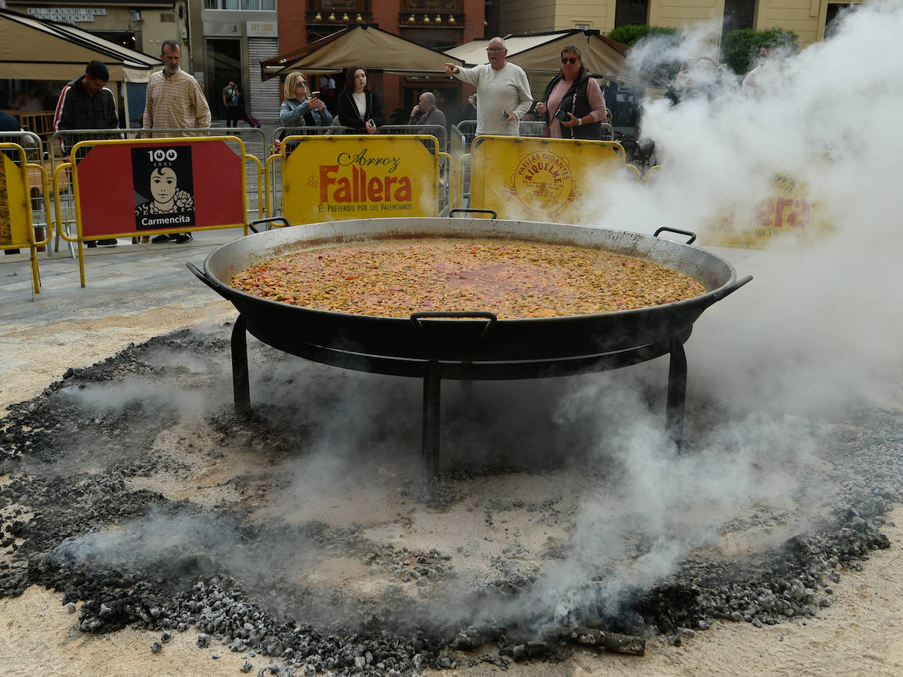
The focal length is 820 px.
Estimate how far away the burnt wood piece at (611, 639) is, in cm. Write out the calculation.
Edges: (569, 633), (644, 648)
Real size ≈ 27.2 cm
Apparent size = √((644 − 569)² + (648 − 633)²) = 76 px
Depth = focal length × real size / apparent size = 820 × 27.2 / 76 = 293.5 cm
